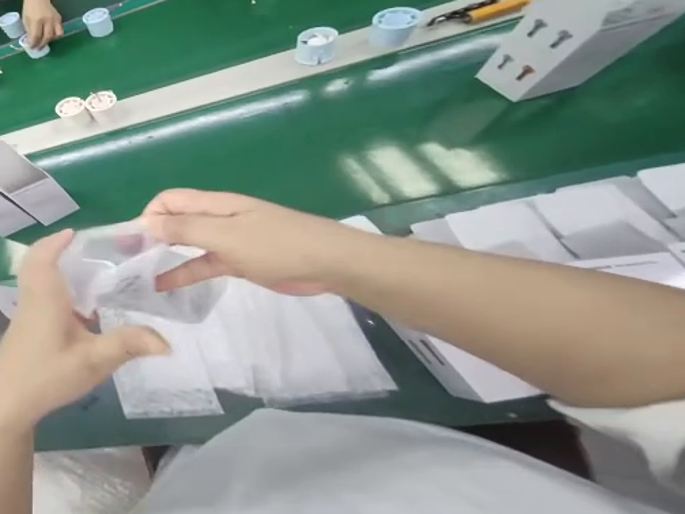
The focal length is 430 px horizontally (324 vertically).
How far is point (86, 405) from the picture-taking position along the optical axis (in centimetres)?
57.1

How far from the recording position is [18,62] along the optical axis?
27.88 inches

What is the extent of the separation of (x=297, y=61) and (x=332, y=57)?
0.05 m

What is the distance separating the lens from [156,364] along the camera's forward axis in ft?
1.93

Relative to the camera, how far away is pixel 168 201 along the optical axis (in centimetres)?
27.9

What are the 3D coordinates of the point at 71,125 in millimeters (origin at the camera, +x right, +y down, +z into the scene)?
(-386, -288, 665)

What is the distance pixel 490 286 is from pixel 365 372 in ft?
1.18

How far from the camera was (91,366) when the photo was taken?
0.24 metres

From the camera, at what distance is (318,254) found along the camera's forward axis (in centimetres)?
26.3

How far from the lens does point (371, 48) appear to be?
0.78 m

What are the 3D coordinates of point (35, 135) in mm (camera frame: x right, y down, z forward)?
(-456, -267, 648)

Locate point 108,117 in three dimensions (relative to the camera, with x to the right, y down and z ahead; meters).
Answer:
(-0.322, -0.305, 0.687)

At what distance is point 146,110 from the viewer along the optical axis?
0.71 meters

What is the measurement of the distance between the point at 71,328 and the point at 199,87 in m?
0.65

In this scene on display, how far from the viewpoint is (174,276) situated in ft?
1.02
